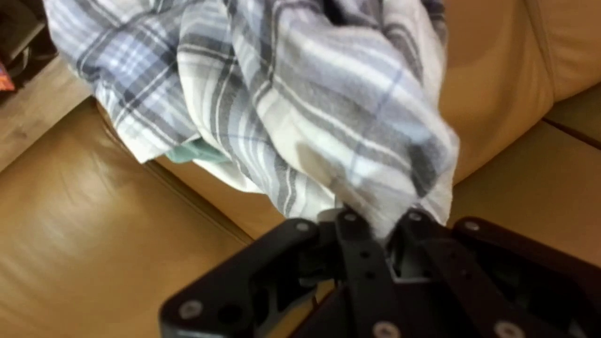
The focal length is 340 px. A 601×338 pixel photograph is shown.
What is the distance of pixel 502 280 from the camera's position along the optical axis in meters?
0.111

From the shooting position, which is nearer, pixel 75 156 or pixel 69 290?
pixel 75 156

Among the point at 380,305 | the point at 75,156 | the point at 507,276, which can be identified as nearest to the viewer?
the point at 380,305

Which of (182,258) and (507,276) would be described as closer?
(507,276)

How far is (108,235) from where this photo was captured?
0.550 m

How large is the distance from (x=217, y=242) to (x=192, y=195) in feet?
0.342

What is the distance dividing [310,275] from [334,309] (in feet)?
0.122

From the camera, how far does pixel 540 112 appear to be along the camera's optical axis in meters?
0.615

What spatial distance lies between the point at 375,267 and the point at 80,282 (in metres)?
0.641

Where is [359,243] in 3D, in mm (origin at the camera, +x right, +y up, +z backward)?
(17, -22, -104)

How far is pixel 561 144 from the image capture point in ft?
2.044

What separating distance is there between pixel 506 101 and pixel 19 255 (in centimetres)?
81.4

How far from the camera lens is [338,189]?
0.461ft

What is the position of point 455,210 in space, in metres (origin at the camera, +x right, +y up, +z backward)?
(0.288, -0.075, -0.649)

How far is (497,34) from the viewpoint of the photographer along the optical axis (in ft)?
1.631

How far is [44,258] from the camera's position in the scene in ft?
1.791

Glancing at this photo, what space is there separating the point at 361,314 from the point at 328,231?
55mm

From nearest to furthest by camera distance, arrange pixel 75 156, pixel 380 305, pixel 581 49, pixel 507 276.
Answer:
1. pixel 380 305
2. pixel 507 276
3. pixel 75 156
4. pixel 581 49

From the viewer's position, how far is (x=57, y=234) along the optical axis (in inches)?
21.04

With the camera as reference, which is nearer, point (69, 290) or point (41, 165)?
point (41, 165)

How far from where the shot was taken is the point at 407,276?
0.120 metres

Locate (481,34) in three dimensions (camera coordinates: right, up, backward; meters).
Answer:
(0.254, 0.193, -0.489)

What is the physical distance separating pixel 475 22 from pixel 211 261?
56.9 cm
